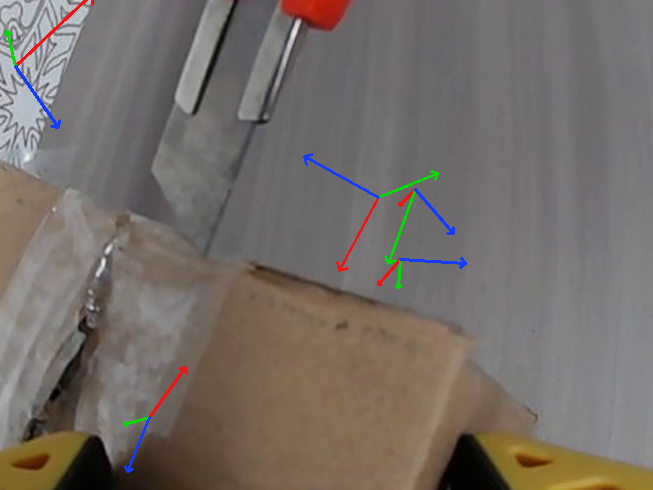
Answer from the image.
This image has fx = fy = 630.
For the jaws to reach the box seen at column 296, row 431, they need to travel 1 mm to the right, 12 mm up and 1 mm back.
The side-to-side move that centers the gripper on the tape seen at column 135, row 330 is 26 mm to the left.
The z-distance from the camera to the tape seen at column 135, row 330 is 103 mm.
